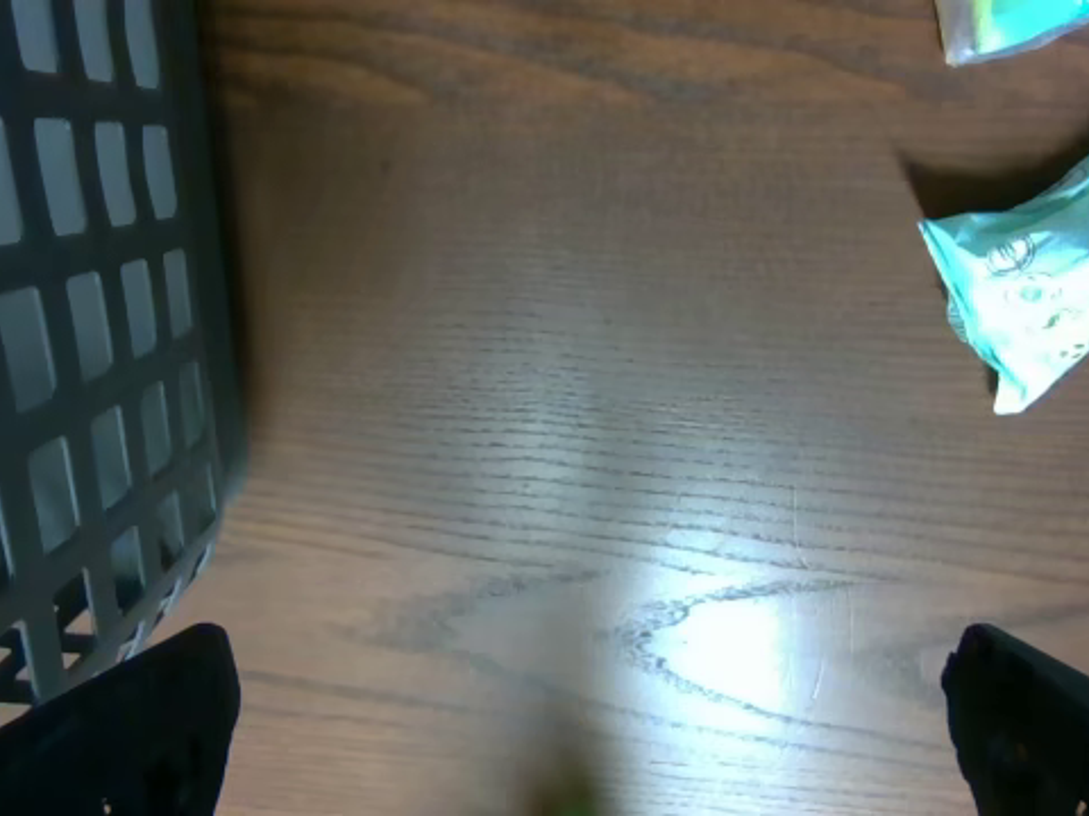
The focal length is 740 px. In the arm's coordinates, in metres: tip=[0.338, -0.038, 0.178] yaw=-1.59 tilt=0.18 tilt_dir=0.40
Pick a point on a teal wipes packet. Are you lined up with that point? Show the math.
Teal wipes packet: at (1056, 268)
Going straight down, the gripper lands at: (619, 354)
Gap right in the image ≈ 0.128 m
Gap up in the image ≈ 0.039 m
Image right, in the arm's axes = (cos(yaw), sin(yaw)) = (cos(-1.59), sin(-1.59)) = (-0.019, -1.000)
Image up, in the arm's axes = (-sin(yaw), cos(yaw)) = (1.000, -0.019)
Move = gap right * image right + gap up * image up = 0.128 * (-0.019, -1.000) + 0.039 * (1.000, -0.019) = (0.037, -0.129) m
New position = tip + move = (0.338, -0.038) + (0.037, -0.129) = (0.375, -0.167) m
Distance to move = sqrt(0.037^2 + (-0.129)^2) = 0.134 m
Lined up (within 0.02 m)? 0.134 >= 0.02, so no
